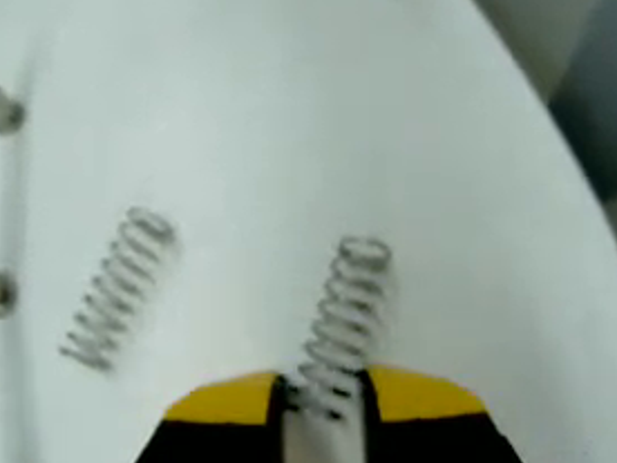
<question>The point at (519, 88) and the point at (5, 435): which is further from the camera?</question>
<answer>point at (519, 88)</answer>
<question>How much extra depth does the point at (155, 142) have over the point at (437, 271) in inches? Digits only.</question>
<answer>1.0</answer>
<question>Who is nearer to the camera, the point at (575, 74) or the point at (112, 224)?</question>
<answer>point at (112, 224)</answer>
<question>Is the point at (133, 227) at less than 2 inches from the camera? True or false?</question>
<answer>false</answer>
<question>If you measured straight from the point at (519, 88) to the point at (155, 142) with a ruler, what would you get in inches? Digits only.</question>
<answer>5.4</answer>
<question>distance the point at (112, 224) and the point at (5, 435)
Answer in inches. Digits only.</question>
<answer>3.3</answer>
